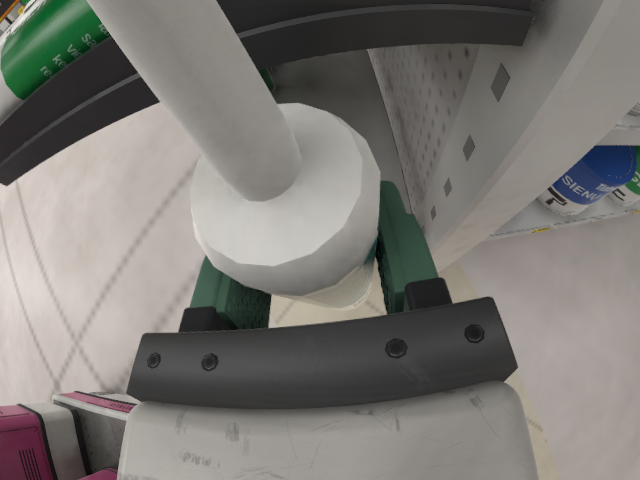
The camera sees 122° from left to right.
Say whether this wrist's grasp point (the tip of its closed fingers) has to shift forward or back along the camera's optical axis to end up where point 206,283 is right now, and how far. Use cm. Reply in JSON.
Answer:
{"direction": "back", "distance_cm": 3.9}

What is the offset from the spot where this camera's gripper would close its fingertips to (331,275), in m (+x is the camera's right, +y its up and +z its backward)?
(0.004, -0.014, 0.066)

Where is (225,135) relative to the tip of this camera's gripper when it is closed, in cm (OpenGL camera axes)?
(-1.1, 0.8, 9.4)

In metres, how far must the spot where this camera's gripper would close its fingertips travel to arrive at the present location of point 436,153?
0.24

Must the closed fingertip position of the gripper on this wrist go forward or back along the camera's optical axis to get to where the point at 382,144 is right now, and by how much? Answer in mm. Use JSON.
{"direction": "forward", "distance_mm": 328}

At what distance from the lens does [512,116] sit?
0.14 m

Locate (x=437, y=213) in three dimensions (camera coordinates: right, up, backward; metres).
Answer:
(0.137, 0.031, -0.333)

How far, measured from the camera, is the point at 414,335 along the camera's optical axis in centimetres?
6.1

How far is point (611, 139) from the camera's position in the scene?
0.23 m

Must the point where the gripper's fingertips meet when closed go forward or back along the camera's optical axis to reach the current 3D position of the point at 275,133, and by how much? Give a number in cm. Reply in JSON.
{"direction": "back", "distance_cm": 8.7}

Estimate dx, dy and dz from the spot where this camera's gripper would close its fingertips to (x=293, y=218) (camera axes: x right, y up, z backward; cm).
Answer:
(-0.4, -0.2, 7.4)

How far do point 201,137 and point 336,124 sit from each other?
0.04 m

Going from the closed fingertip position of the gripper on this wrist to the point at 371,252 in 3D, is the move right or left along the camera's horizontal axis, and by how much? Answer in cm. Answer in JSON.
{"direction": "right", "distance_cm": 1.7}

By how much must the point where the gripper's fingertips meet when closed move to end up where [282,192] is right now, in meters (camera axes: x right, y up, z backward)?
(-0.006, 0.003, 0.075)

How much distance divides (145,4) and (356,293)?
0.14m

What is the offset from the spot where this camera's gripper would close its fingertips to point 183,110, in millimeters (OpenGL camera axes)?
(-15, 10, 100)

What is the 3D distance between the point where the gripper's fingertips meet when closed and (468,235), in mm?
253

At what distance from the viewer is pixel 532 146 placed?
0.13m

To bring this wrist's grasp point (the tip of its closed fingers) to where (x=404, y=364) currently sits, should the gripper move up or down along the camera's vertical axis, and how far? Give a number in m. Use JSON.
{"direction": "down", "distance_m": 0.031}
